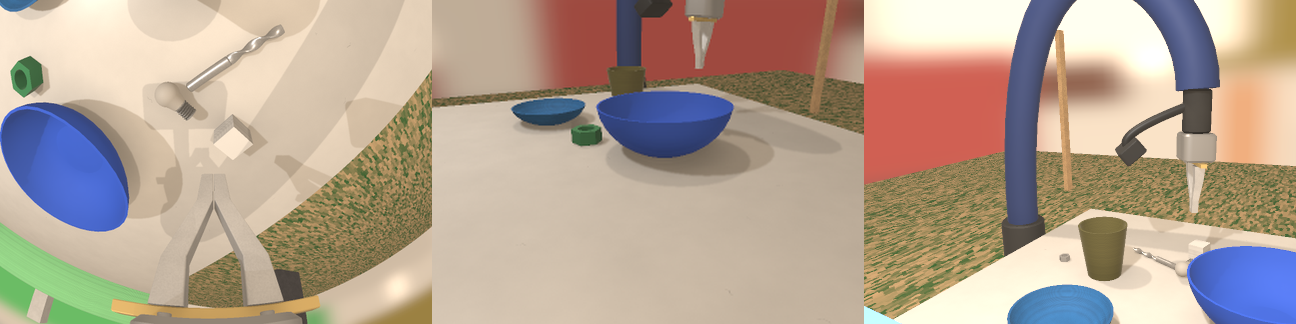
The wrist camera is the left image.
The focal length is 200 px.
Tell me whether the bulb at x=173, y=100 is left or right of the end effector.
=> left
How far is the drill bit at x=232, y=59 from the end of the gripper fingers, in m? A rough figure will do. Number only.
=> 0.10
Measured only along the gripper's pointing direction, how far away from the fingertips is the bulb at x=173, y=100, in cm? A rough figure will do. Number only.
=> 7
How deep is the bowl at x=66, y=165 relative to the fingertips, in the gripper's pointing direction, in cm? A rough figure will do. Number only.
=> 9
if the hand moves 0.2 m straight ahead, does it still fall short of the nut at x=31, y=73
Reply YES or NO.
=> NO.
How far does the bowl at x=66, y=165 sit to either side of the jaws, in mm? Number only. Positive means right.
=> -207
